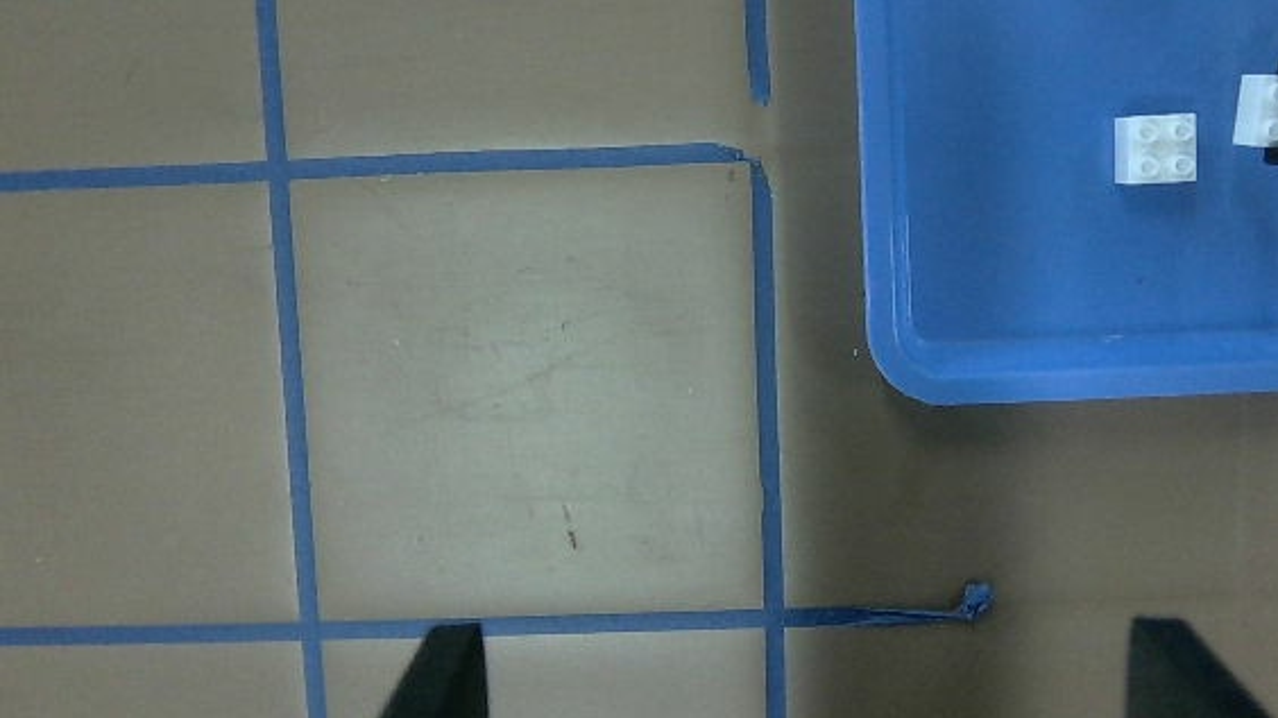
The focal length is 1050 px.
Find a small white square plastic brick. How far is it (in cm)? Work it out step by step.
Location: (1156, 148)
Edges: (1115, 149), (1195, 149)
Span in pixels = 1195 - 1115 = 80 px
Real span: about 3.6 cm
Distance = focal length * real span / span in pixels = 1050 * 3.6 / 80 = 47.2 cm
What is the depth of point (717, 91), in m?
0.518
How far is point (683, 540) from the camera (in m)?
0.539
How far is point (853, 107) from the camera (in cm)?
51.8
